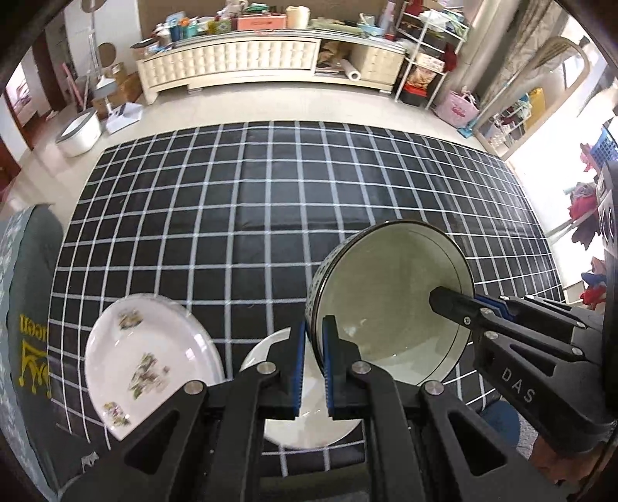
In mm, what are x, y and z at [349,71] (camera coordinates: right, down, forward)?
(248, -1244, 1201)

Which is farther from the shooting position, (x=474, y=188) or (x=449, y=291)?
(x=474, y=188)

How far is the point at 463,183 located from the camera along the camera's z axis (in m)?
0.427

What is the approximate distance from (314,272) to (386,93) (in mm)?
1726

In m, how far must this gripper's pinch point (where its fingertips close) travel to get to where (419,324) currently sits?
0.074

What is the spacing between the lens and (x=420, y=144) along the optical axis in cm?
45.3

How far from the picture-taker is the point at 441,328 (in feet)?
0.448

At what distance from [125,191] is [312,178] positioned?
33.0cm

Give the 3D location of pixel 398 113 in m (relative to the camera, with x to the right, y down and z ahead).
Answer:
(0.567, -0.963, 1.284)

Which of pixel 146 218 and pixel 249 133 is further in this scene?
pixel 249 133

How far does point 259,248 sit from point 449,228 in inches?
12.48

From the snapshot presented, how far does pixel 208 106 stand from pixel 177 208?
118.0 centimetres

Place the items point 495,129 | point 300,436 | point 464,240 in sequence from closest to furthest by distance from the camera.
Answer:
point 300,436 < point 464,240 < point 495,129

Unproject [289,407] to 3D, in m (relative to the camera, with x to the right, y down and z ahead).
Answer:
(-0.007, 0.046, 0.063)

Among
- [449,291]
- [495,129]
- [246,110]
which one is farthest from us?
[495,129]

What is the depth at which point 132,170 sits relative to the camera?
32.5 cm

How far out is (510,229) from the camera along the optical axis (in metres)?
0.402

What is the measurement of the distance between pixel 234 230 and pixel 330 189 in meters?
0.158

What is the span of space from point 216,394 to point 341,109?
1.467 metres

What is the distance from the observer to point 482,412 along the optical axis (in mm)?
233

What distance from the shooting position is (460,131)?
1364 mm

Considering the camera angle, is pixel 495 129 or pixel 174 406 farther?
pixel 495 129

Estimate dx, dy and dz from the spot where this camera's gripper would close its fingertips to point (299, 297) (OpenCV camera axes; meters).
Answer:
(-0.015, 0.012, 0.151)

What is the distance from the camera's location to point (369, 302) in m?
0.143

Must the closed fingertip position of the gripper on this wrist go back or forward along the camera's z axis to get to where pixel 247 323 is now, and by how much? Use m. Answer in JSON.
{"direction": "forward", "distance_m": 0.130}

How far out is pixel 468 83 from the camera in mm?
1102

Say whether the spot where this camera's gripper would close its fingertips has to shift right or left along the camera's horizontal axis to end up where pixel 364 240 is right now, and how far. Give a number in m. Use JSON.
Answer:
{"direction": "right", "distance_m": 0.030}
